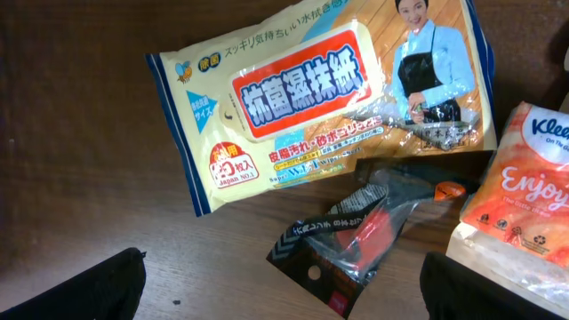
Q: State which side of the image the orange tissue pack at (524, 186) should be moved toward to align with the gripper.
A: left
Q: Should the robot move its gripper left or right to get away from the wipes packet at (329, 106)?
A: left
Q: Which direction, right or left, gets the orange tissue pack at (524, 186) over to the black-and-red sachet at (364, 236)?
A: left
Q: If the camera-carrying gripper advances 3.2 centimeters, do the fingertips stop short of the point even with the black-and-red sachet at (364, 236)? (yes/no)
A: yes
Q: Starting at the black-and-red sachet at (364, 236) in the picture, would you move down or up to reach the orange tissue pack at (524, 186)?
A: up
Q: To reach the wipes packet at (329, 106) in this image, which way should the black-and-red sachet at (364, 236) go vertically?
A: up
